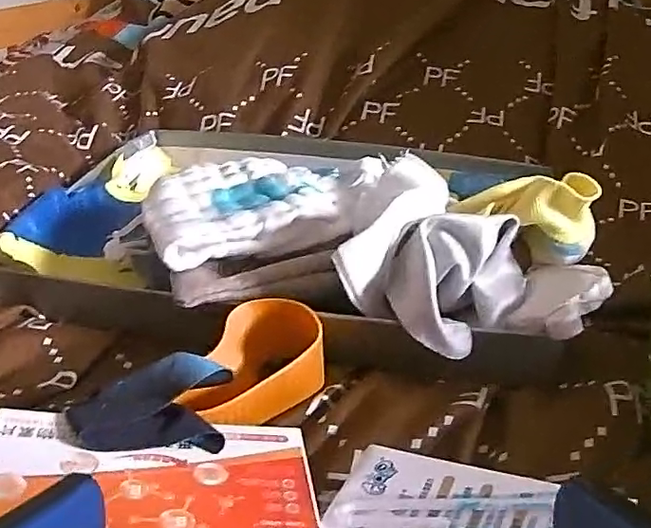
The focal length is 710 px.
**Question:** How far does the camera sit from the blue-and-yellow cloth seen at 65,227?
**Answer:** 0.487 metres

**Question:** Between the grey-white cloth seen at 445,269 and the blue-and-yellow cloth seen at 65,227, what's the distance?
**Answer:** 0.286 metres

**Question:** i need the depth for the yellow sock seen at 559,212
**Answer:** 0.363 metres

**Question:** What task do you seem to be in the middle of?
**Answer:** Sorting fabric items with a box

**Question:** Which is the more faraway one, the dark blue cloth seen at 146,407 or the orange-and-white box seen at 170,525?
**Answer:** the dark blue cloth

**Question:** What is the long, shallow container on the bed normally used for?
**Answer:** It is normally used for holding and storing things.

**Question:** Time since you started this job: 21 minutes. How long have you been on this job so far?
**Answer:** I have been on this job for 21 minutes.

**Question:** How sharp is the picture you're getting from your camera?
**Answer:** The picture is somewhat soft, with fine detail and small print smeared.

